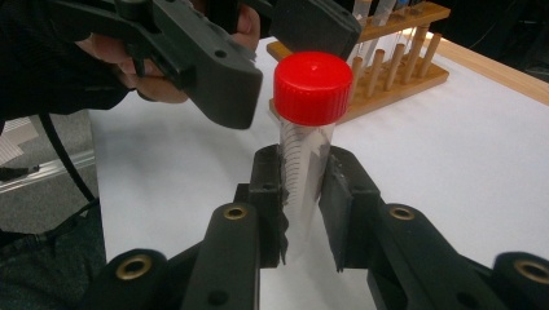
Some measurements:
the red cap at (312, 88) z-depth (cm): 5.5
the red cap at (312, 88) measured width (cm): 1.6
